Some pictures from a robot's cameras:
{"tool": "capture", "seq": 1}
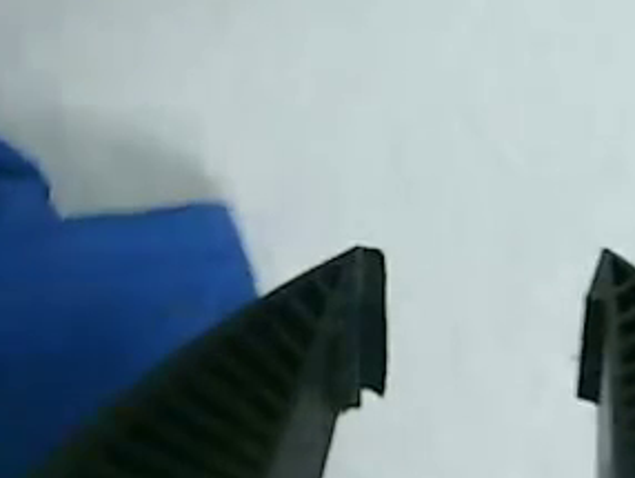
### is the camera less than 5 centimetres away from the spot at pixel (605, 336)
nope

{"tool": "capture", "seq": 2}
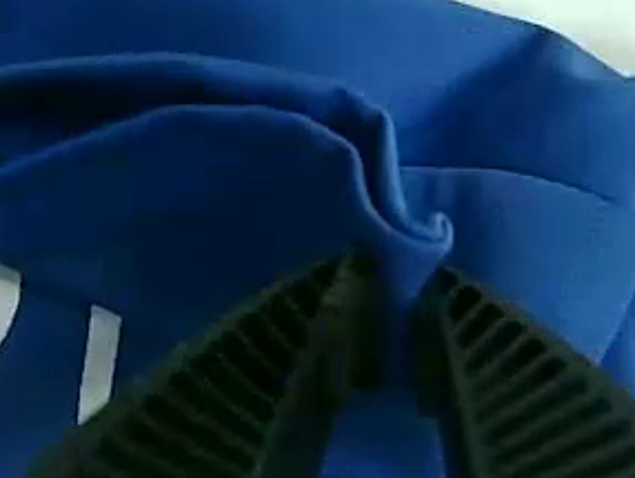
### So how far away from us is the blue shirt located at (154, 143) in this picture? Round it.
about 15 centimetres

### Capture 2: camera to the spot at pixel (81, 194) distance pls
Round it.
about 16 centimetres

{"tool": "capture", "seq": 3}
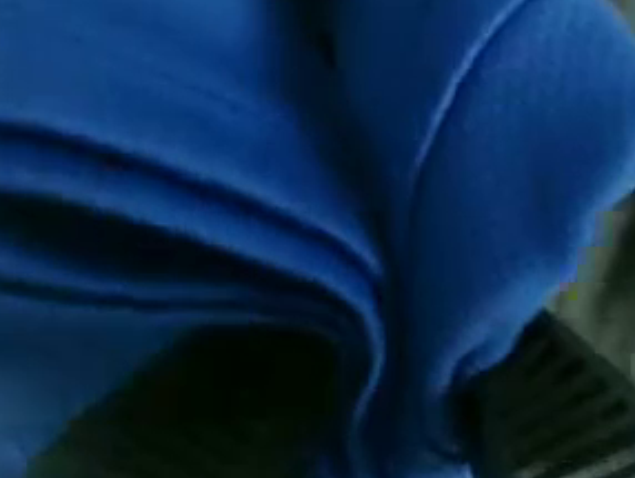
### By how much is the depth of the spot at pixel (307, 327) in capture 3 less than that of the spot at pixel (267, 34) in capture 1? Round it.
11 centimetres

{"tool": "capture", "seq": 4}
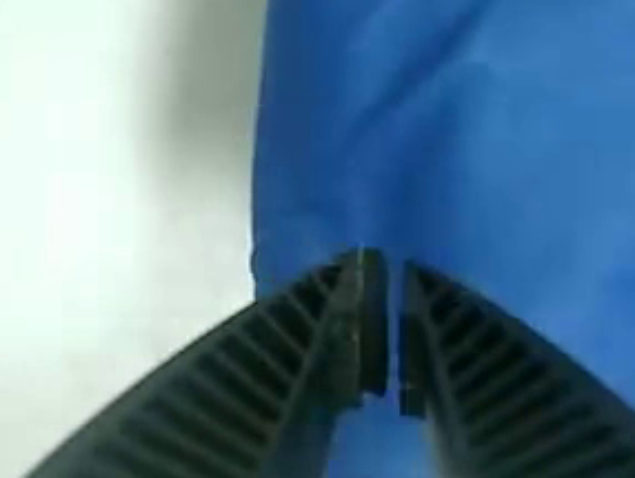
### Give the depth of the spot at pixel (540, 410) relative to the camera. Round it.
about 10 centimetres

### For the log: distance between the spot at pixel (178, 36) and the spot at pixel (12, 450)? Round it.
about 10 centimetres

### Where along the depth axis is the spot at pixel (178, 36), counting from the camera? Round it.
about 22 centimetres

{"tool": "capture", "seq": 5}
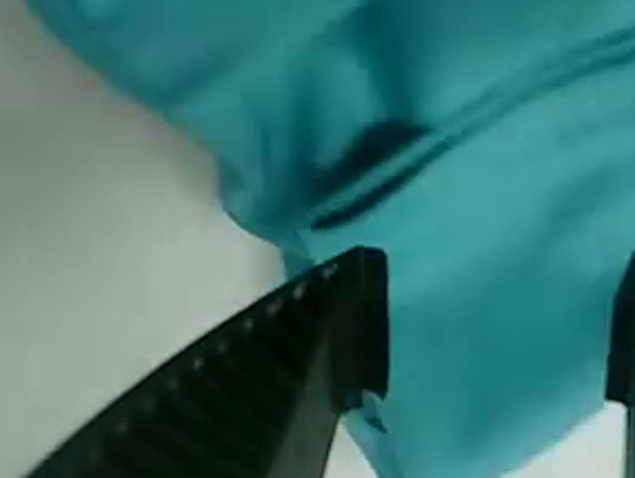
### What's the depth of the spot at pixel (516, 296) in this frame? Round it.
about 19 centimetres

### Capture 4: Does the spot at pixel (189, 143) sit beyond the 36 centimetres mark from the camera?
nope

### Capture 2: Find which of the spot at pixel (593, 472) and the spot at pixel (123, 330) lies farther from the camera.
the spot at pixel (123, 330)

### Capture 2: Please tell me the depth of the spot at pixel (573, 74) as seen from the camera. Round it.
about 16 centimetres

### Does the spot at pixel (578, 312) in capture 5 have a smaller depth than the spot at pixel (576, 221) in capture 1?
yep

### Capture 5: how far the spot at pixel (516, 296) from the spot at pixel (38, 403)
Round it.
about 9 centimetres

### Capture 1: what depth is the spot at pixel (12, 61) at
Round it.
about 24 centimetres

